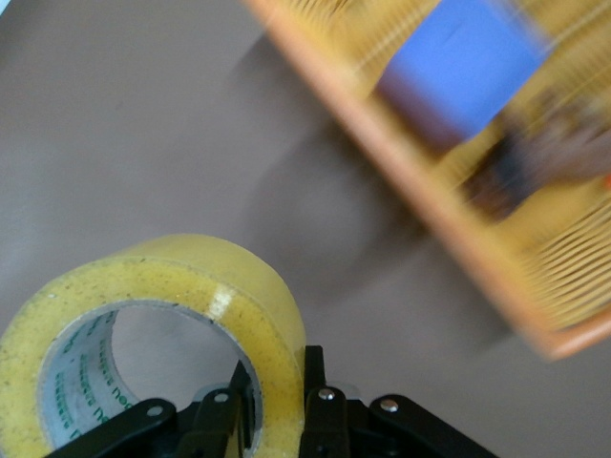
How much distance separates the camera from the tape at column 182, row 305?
around 12.1 cm
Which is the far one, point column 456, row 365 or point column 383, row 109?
point column 456, row 365
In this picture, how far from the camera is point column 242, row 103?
around 27.1 cm
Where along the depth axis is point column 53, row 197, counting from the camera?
around 29.5 cm
